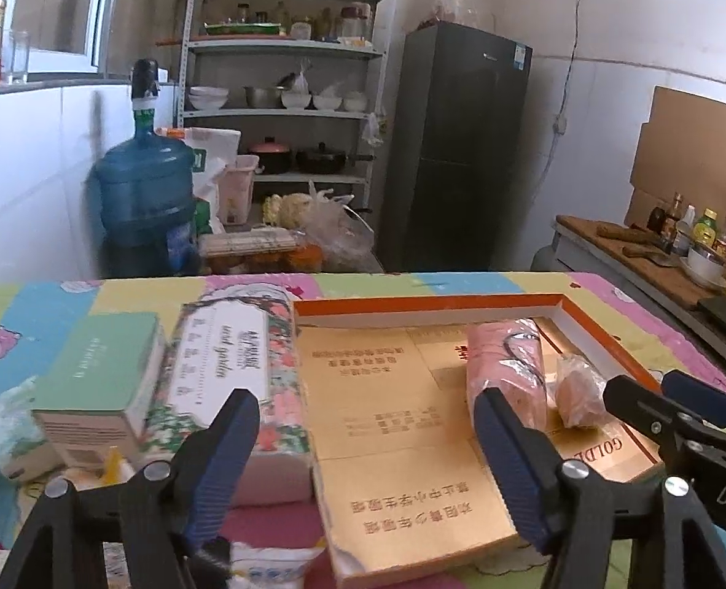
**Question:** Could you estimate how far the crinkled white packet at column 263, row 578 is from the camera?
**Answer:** 4.7 in

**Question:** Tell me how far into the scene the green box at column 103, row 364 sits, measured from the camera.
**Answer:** 6.7 in

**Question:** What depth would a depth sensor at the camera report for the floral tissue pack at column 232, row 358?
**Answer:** 8.0 in

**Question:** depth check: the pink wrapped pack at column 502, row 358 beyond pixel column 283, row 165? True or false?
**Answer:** false

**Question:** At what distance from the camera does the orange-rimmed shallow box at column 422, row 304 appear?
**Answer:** 13.5 in

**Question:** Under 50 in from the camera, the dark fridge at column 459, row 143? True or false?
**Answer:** false

